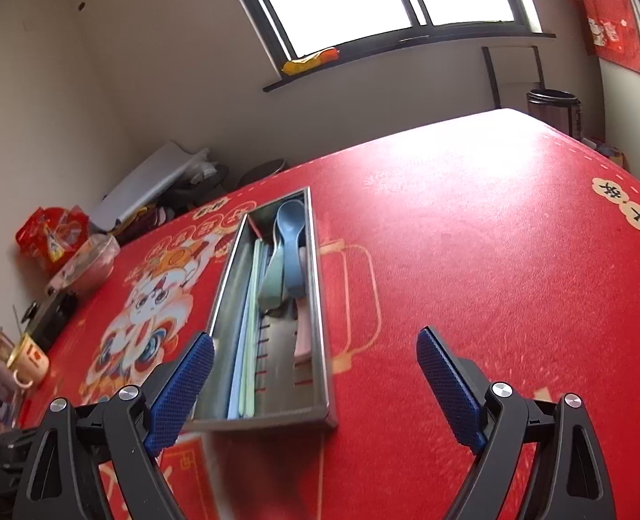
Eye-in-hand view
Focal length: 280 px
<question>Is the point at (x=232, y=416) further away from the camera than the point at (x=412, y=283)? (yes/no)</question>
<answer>No.</answer>
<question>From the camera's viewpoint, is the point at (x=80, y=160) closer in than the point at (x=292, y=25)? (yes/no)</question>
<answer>Yes.</answer>
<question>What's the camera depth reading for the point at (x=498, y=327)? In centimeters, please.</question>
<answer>15.8</answer>
